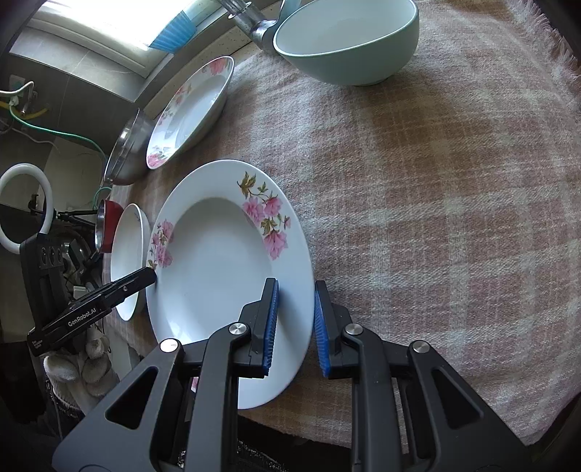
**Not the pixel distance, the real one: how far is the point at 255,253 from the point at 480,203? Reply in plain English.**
A straight line from the point at 255,253 to the point at 480,203 would be 15.1 centimeters long.

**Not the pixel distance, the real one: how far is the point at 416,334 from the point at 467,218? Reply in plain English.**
A straight line from the point at 416,334 to the point at 467,218 would be 7.4 centimeters long.

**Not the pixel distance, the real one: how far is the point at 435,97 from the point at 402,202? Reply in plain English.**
A straight line from the point at 435,97 to the point at 402,202 would be 8.7 centimeters long.

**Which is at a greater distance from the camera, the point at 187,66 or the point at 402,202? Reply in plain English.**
Of the point at 187,66 and the point at 402,202, the more remote from the camera is the point at 187,66.

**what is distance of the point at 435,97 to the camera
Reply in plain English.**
Measured from the camera, the point at 435,97 is 11.5 centimeters away.

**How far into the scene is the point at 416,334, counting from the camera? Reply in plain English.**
The picture puts the point at 416,334 at a depth of 10.6 centimeters.

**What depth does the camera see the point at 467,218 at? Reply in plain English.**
The range from the camera to the point at 467,218 is 10.0 centimeters.

